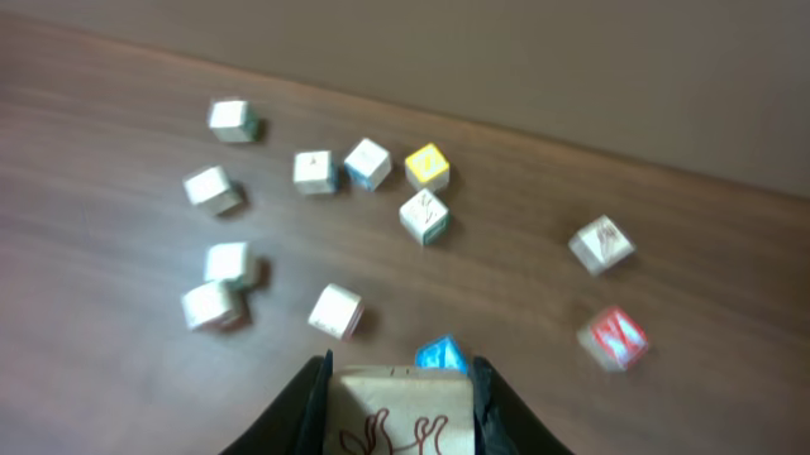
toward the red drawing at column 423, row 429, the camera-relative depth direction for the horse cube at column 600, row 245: closer
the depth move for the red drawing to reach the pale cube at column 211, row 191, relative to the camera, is farther
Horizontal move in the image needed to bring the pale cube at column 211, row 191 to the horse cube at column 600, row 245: right.
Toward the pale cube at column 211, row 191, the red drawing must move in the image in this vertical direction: up.
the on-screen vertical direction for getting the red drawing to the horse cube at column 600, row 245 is up
